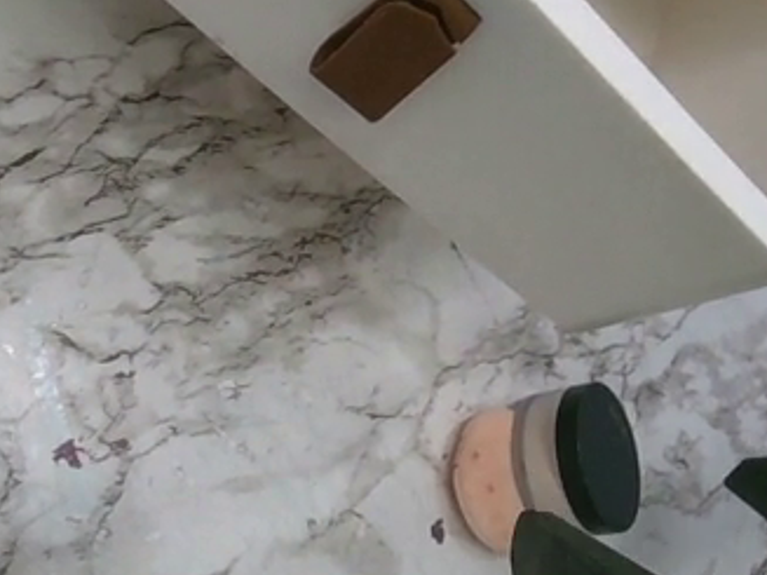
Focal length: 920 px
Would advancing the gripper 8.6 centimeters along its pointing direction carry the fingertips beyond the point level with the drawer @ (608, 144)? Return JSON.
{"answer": false}
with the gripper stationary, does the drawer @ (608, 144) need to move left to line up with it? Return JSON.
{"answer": true}
